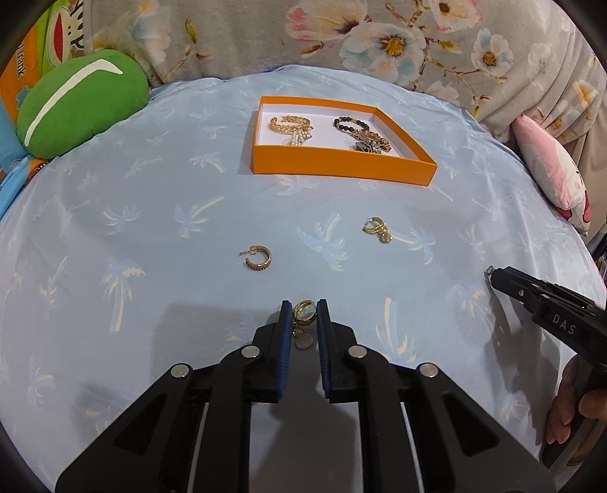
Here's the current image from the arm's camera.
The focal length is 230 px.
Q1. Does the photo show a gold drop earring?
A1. Yes.

